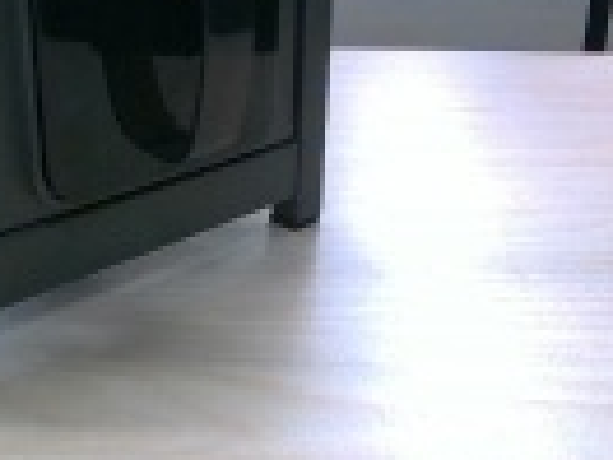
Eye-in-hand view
1. Camera distance of the black fitting seen at (150, 39)?
A) 37.8 centimeters B) 20.3 centimeters C) 70.4 centimeters
B)
2. Camera distance of the surface at (280, 2)?
A) 5.2 centimeters B) 23.5 centimeters C) 11.1 centimeters
B)
3. Camera distance of the surface at (341, 411)?
A) 42.9 centimeters B) 9.2 centimeters C) 4.2 centimeters D) 19.9 centimeters
D)
4. Camera distance of the surface at (16, 76)?
A) 19.1 centimeters B) 85.2 centimeters C) 40.3 centimeters
A)
5. Camera distance of the surface at (420, 202)?
A) 30.4 centimeters B) 46.2 centimeters
A)
